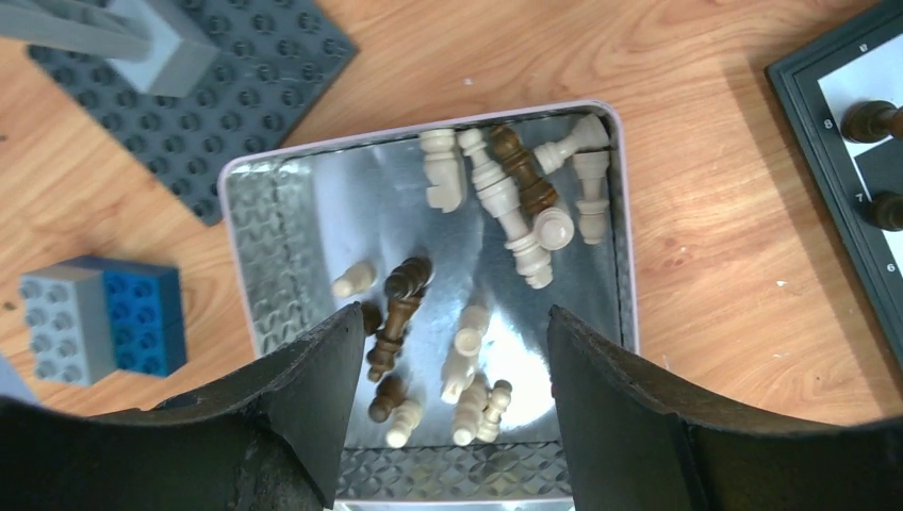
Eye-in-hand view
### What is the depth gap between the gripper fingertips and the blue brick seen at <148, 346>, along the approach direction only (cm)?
~4.6 cm

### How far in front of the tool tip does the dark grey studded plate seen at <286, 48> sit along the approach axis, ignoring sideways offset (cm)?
~13.7 cm

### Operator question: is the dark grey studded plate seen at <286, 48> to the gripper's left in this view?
yes

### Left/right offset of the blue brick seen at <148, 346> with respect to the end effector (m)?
left by 0.180 m

